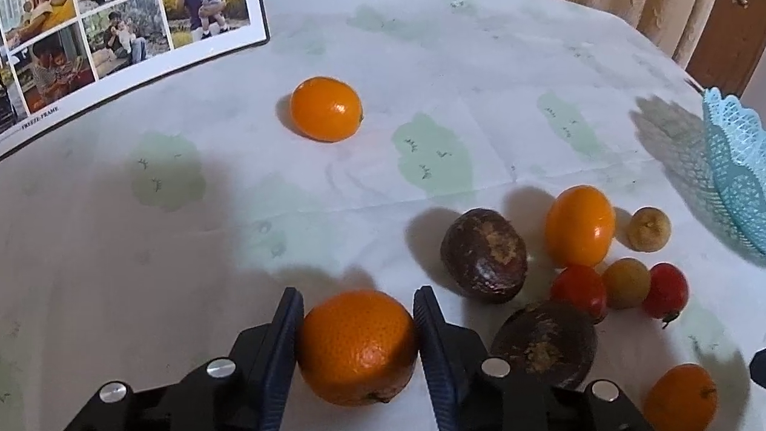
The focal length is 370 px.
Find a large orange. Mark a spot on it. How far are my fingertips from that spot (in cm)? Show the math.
Where the fingertips would meet: pixel (357, 299), depth ≈ 13.1 cm
Large orange: pixel (356, 348), depth ≈ 9.5 cm
Forward = object depth − fingertip depth = 9.5 − 13.1 = -3.6 cm
Right of the fingertips ≈ 0.0 cm
Down from the fingertips ≈ 0.5 cm
Distance = √(forward² + right² + down²) = √((-3.6)² + 0.0² + 0.5²) = 3.6 cm
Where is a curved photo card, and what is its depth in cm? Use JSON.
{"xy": [90, 26], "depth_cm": 20.0}
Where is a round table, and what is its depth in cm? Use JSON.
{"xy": [514, 57], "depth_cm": 29.9}
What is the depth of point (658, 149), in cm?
23.6
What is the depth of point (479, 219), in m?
0.151
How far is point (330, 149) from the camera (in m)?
0.207
